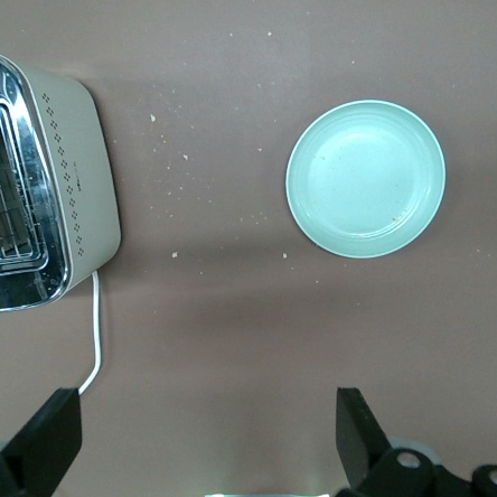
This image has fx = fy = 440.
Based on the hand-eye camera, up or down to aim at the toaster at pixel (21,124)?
Up.
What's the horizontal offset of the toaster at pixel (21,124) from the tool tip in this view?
Left 7.4 inches.
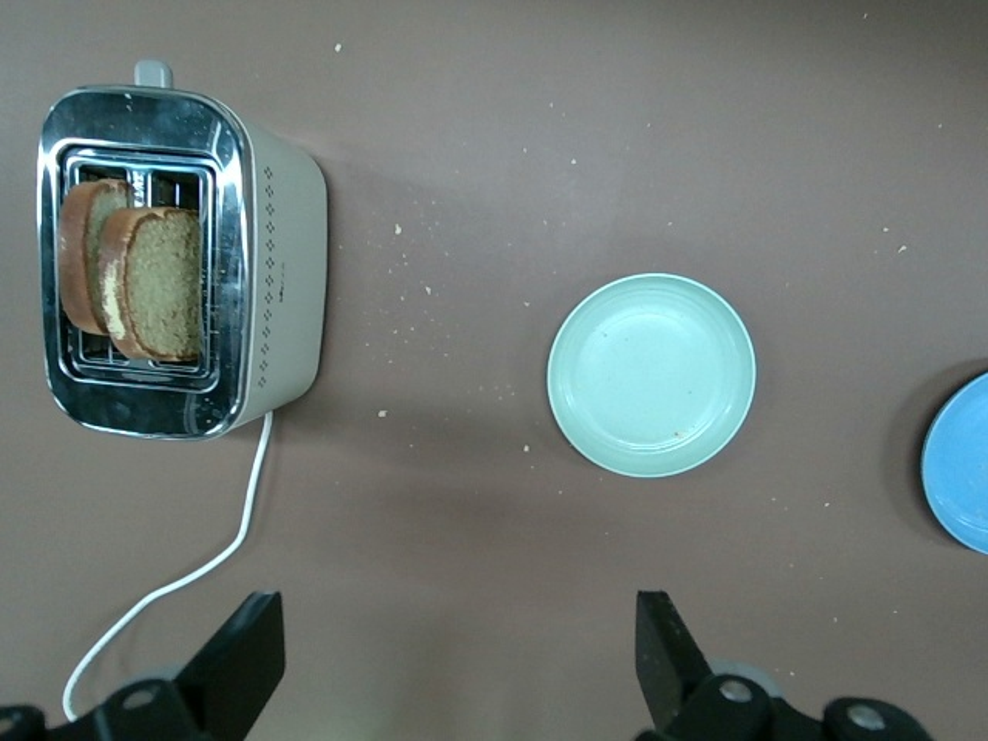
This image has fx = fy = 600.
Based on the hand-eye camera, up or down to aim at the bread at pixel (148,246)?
Up.
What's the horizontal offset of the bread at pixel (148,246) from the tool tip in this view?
Left 8.7 inches.
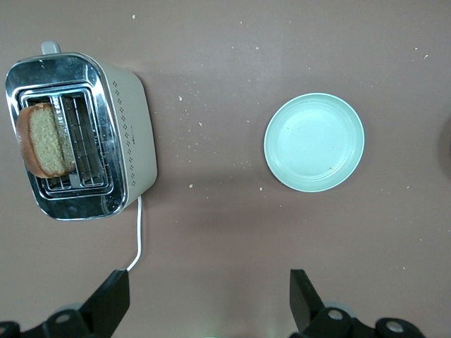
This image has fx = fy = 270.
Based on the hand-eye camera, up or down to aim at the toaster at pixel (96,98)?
Up.
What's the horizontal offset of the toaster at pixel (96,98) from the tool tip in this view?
Left 7.0 inches.
